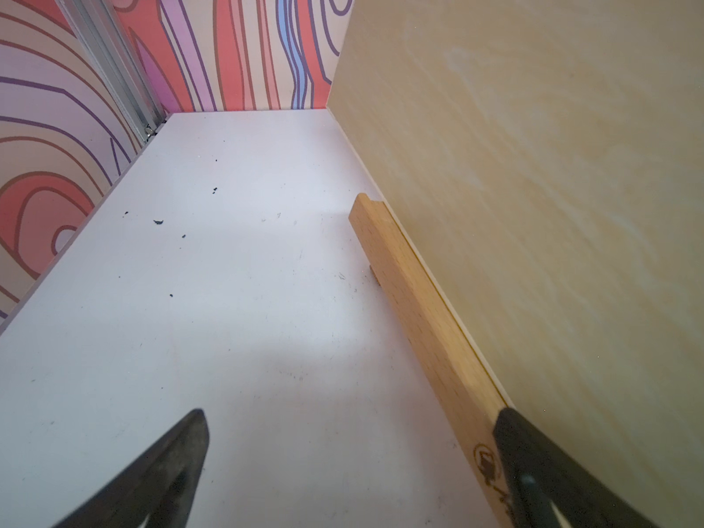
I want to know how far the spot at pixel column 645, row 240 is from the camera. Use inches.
I'd estimate 3.0 inches.
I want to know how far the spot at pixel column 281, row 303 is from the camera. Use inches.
I'd estimate 8.0 inches.
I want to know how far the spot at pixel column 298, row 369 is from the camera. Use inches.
I'd estimate 7.0 inches.
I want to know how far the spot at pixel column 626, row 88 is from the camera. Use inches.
I'd estimate 3.1 inches.
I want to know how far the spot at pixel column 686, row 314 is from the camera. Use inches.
I'd estimate 2.8 inches.
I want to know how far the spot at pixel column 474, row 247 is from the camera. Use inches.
I'd estimate 4.9 inches.
